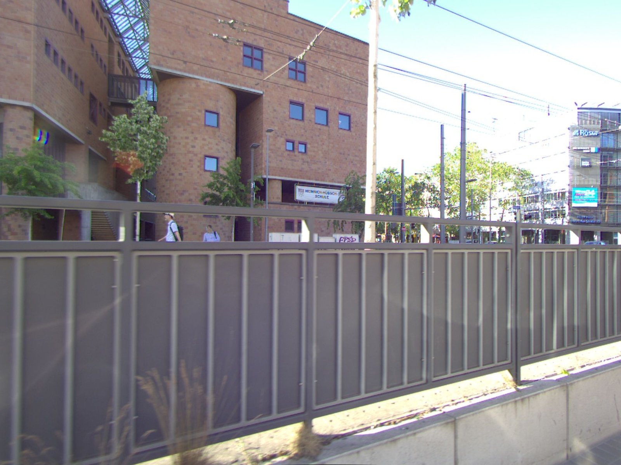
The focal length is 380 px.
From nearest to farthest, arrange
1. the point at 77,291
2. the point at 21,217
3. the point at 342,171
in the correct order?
the point at 77,291, the point at 21,217, the point at 342,171

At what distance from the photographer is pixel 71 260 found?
1218 centimetres

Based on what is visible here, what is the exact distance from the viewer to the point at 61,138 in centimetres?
2938

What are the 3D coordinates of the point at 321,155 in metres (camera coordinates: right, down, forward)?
(1.01, -6.66, 34.54)

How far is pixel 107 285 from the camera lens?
1004 cm

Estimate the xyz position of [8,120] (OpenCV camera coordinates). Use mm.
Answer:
(-16265, -5818, 21635)

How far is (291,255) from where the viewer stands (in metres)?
15.4

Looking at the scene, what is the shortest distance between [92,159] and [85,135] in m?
6.33

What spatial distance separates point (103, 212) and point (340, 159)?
19986 millimetres

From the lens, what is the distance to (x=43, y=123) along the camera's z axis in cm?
2578

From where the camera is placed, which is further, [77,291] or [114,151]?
[114,151]

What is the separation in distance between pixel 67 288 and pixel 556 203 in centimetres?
7910

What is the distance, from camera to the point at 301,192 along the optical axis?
33.6 meters

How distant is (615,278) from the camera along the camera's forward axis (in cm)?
291

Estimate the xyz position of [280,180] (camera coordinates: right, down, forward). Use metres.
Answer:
(-2.69, -4.53, 34.95)

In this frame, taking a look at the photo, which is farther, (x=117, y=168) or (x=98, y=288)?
(x=117, y=168)

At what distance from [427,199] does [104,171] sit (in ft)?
149

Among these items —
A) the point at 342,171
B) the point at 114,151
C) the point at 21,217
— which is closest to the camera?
the point at 114,151

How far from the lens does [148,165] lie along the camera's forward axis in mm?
12841

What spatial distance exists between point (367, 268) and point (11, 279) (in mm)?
10091

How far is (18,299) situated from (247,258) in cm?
734

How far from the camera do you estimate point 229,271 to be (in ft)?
38.0

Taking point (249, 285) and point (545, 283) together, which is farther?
point (249, 285)
